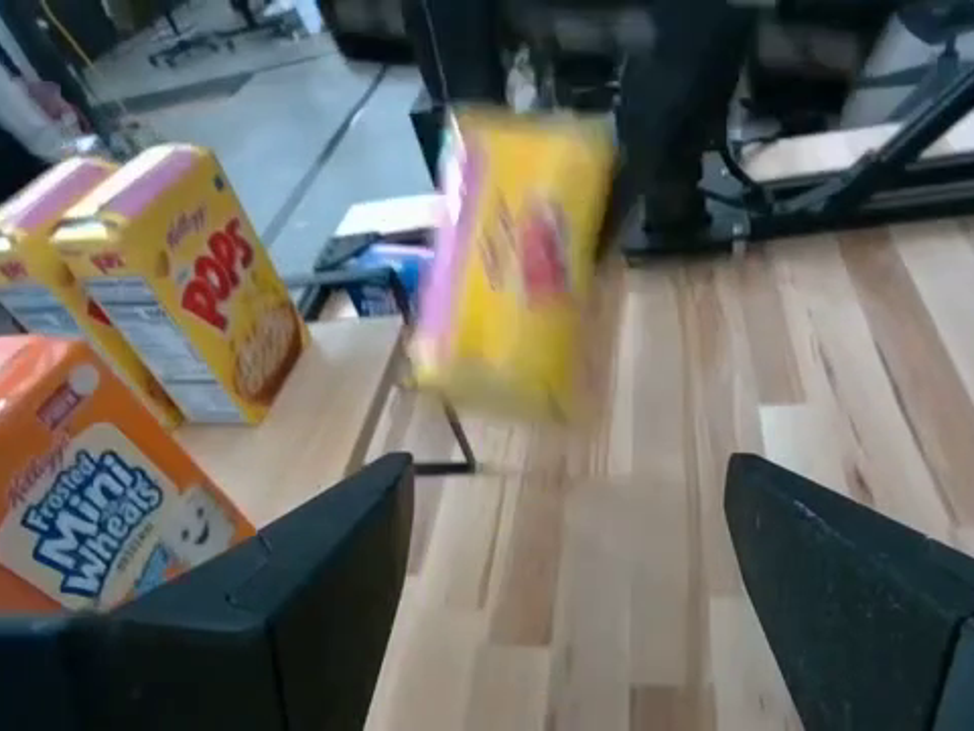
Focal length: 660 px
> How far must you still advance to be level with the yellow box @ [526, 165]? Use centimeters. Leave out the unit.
6.9
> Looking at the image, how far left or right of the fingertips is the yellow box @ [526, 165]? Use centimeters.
left by 0.9
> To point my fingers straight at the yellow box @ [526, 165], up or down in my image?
up
